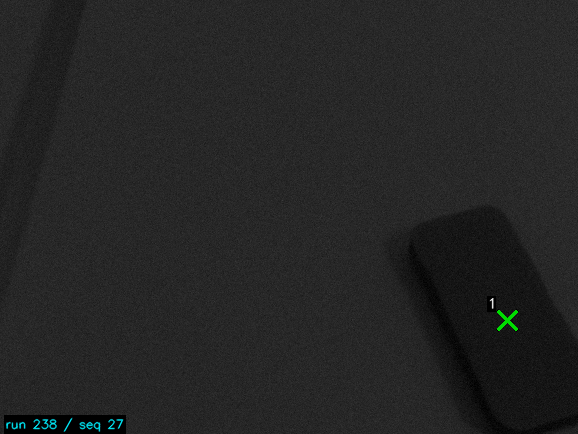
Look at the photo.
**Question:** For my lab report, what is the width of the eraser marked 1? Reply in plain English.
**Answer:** I'd put it at 2.5 in.

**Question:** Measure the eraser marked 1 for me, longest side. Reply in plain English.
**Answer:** It measures roughly 5.3 in.

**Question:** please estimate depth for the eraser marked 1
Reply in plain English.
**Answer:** About 15.0 in.

